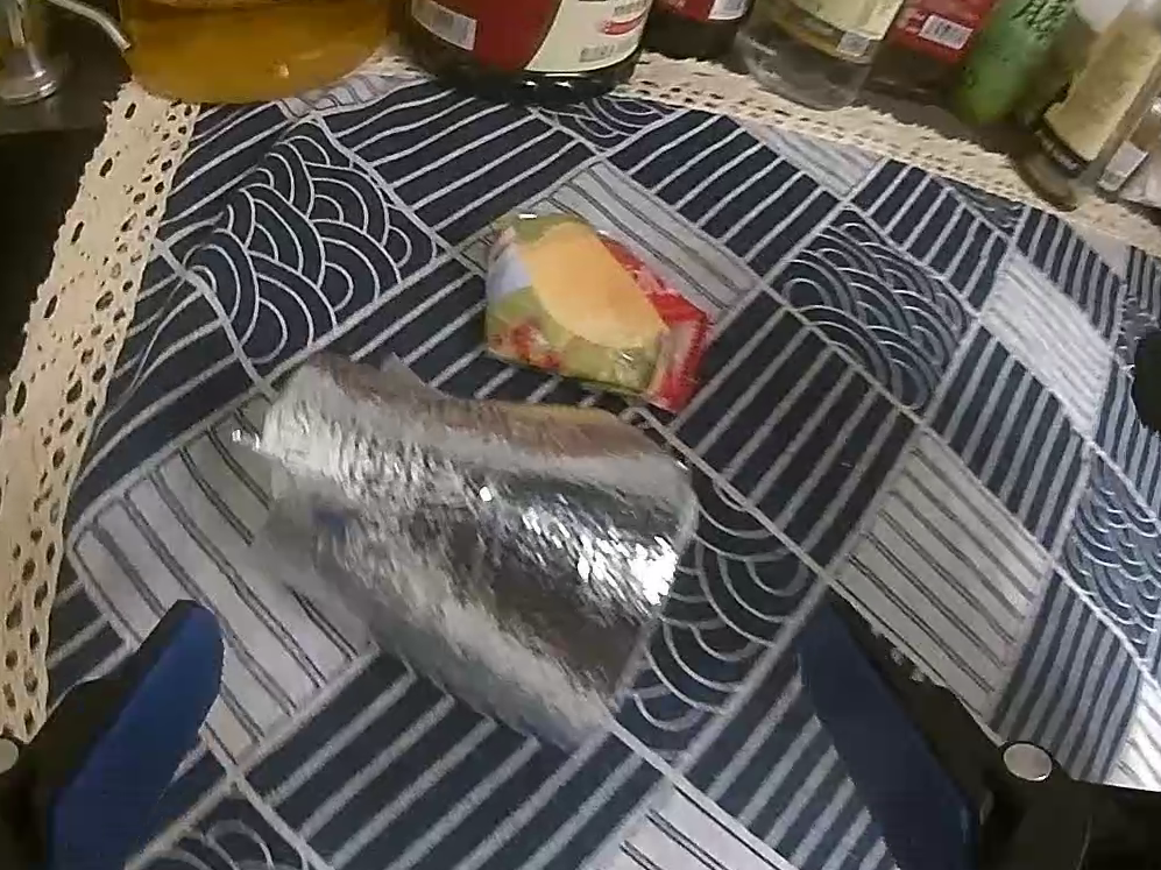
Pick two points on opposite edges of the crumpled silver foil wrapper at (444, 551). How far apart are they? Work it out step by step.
True span ≈ 5.7 cm
Edge pixels: (396, 655), (513, 404)
Span in the image = √((513 − 396)² + (655 − 404)²) = 277 px
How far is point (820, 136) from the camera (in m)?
0.291
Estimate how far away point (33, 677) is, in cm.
13.8
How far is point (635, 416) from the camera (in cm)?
20.7
